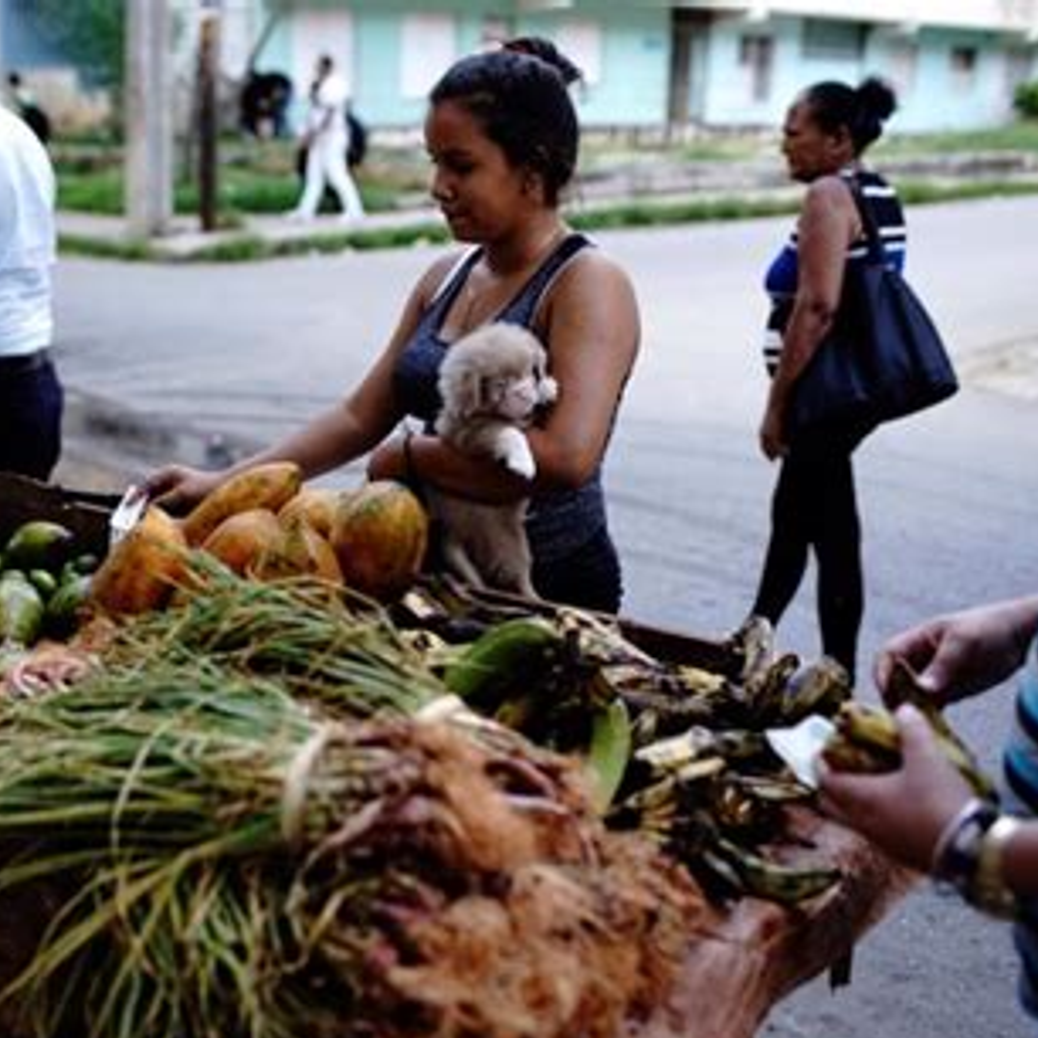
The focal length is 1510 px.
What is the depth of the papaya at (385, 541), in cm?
259.4
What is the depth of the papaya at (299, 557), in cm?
251.4
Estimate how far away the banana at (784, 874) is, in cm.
196.8
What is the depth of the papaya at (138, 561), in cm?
260.4
